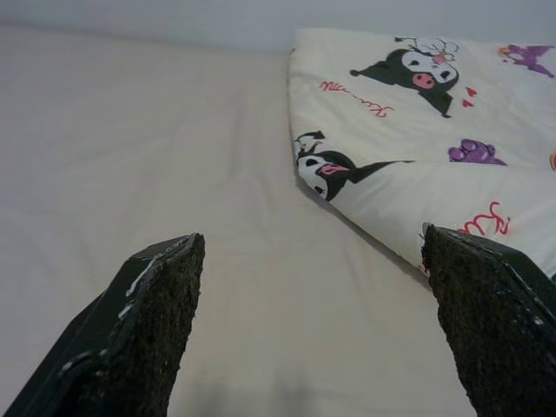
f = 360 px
How far off is pixel x=93, y=48 from whoever took this picture (inches)? Number only. 34.0
does pixel x=544, y=227 sit closer to the lens than the quilt located at x=418, y=130 does Yes.
Which has the larger distance to the camera, pixel x=521, y=392 or pixel x=249, y=377? pixel x=249, y=377
Check whether the distance from the camera to pixel x=126, y=59 is below 63 in. Yes.
Out of pixel x=309, y=106 and pixel x=364, y=159, which is closer in? pixel x=364, y=159
